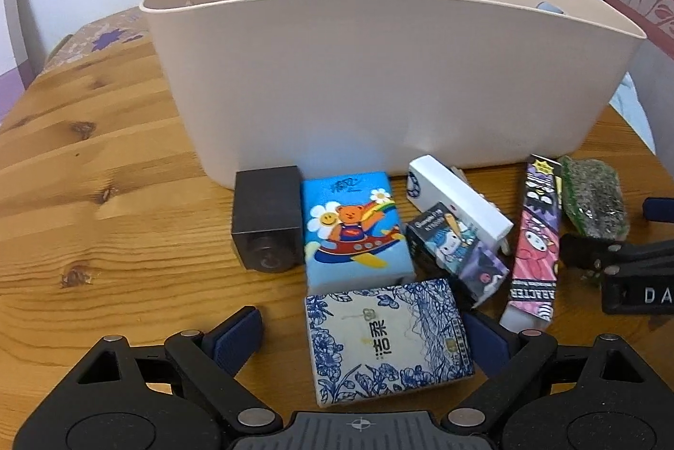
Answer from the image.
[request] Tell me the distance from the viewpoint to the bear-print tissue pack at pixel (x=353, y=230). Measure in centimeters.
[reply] Roughly 16.6 centimeters.
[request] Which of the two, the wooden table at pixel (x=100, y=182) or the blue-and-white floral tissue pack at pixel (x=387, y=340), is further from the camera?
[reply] The wooden table.
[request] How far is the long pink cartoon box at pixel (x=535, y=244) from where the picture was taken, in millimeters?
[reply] Roughly 165 millimeters.
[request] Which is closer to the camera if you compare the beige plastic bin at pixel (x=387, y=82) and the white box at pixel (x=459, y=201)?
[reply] The beige plastic bin.
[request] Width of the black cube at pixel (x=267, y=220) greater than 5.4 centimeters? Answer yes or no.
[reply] No.
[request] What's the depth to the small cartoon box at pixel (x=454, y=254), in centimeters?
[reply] Roughly 16.0 centimeters.
